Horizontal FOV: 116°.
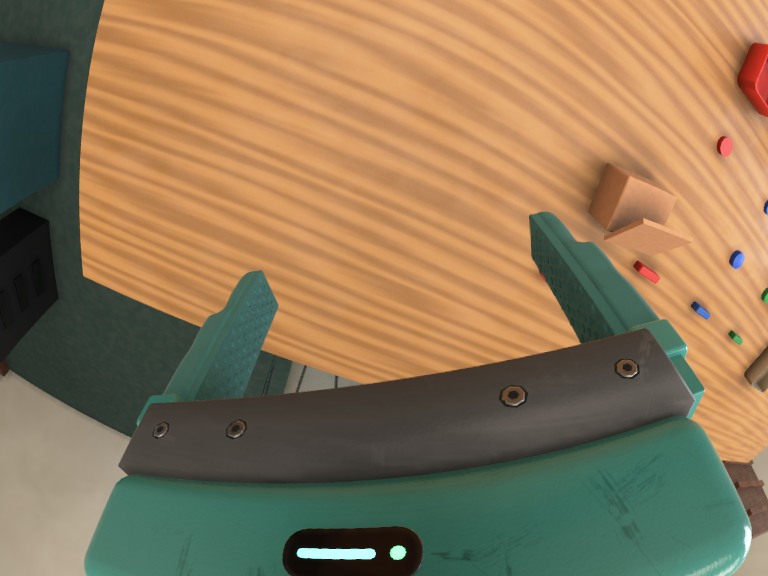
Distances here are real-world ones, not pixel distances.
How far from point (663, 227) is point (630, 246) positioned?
0.046m

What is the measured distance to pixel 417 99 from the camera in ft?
0.852

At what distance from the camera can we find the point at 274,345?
1.322 ft

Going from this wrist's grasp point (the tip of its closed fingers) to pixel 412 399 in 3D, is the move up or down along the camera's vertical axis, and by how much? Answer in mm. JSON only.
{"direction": "down", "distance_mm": 29}

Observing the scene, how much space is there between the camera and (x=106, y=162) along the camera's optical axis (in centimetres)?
28.3

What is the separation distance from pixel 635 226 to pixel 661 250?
0.198ft

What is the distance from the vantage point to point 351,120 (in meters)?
0.270

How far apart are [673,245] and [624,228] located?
5.4 centimetres

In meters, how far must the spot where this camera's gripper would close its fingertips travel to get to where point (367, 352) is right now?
0.265

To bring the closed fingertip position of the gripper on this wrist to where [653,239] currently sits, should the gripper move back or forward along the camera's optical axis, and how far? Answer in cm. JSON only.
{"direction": "forward", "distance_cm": 9.3}

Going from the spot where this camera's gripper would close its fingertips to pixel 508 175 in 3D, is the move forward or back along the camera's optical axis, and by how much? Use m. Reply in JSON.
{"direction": "forward", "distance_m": 0.138}

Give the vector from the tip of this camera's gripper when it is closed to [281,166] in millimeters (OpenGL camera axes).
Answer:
(-89, 89, -139)

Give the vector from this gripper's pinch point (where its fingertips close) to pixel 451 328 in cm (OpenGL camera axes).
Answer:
(6.4, -5.2, -22.9)

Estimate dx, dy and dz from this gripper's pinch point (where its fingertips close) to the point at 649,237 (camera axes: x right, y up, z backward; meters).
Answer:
(0.202, 0.029, -0.091)

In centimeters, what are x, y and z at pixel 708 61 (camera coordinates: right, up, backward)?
(29.3, 20.5, -20.8)

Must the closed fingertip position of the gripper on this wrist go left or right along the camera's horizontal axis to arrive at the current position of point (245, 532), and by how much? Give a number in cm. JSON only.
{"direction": "left", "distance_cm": 2.5}

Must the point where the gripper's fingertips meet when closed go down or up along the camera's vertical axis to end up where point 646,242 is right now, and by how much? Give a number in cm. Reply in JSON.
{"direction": "up", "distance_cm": 2.6}

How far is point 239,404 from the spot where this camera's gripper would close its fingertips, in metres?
0.095

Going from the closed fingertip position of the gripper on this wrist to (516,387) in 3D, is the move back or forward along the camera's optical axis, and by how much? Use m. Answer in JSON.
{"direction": "back", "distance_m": 0.094}

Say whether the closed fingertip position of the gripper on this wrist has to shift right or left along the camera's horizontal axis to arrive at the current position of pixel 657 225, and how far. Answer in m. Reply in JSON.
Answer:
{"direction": "right", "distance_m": 0.196}
